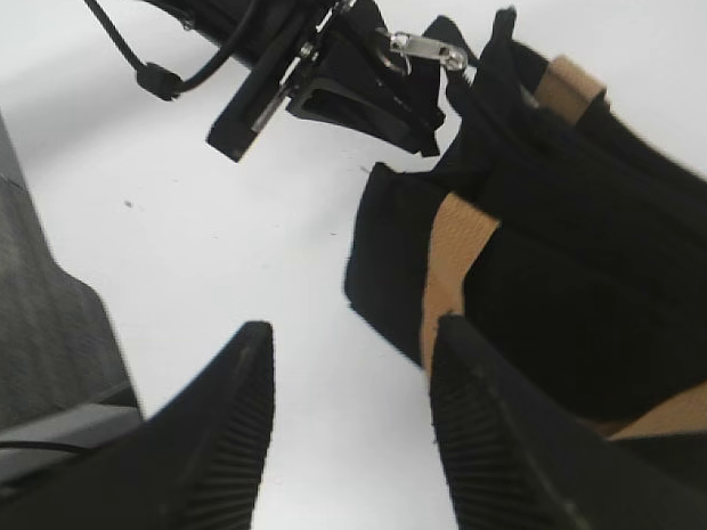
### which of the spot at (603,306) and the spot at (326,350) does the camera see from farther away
That's the spot at (326,350).

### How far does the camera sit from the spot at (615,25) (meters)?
Depth: 0.468 m.

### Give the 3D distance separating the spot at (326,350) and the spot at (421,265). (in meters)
Just about 0.150 m.

